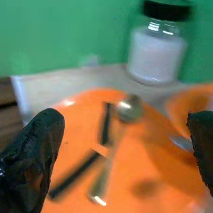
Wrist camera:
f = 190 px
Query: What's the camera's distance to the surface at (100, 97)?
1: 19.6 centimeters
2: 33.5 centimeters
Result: 2: 33.5 centimeters
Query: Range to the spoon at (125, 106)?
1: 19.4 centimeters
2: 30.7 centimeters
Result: 2: 30.7 centimeters
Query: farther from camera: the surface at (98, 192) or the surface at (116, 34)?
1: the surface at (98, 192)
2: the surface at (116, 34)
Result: 2: the surface at (116, 34)
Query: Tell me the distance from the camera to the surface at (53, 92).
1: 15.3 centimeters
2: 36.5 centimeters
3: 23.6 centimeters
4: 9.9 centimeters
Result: 2: 36.5 centimeters
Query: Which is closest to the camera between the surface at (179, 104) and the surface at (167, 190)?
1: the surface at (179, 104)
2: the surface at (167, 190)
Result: 2: the surface at (167, 190)
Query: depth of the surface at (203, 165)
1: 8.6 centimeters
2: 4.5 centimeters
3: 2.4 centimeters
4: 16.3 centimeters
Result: 1: 8.6 centimeters
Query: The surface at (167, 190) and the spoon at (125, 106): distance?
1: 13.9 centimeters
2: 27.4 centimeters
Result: 1: 13.9 centimeters
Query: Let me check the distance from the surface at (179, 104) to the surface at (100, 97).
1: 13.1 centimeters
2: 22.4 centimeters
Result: 1: 13.1 centimeters
